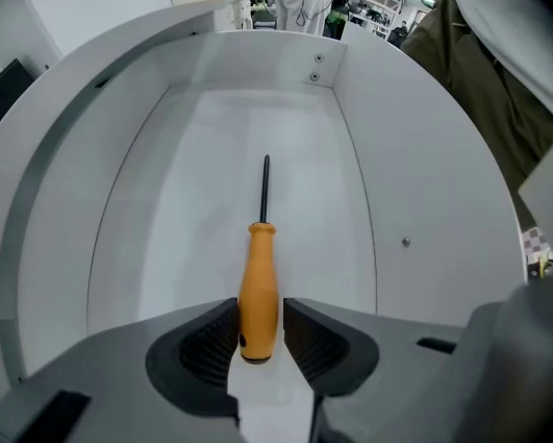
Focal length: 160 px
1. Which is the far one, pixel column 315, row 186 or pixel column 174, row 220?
Pixel column 315, row 186, by depth.
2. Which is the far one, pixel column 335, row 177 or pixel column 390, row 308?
Pixel column 335, row 177, by depth.
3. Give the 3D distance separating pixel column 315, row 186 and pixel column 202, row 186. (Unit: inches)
About 4.1 in apart.
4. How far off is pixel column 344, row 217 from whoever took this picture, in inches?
It's about 5.5 in away.
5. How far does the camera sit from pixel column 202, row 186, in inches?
About 5.2 in.
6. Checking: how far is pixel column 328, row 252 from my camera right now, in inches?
Roughly 5.0 in.
